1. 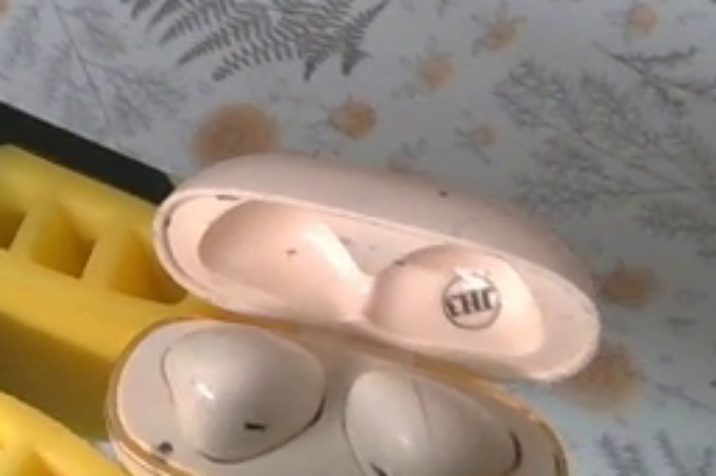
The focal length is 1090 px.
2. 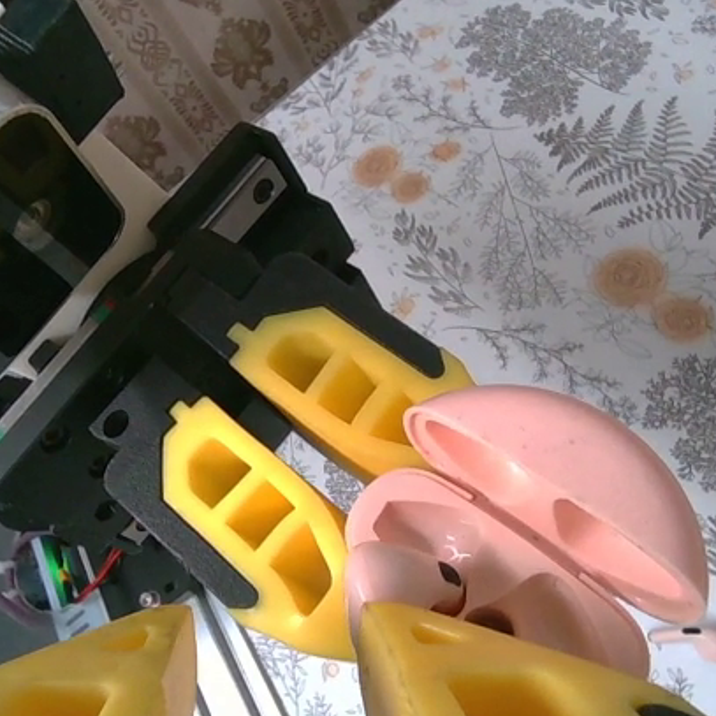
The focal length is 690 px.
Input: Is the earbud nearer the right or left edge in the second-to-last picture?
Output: Left
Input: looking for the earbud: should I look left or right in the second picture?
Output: Right
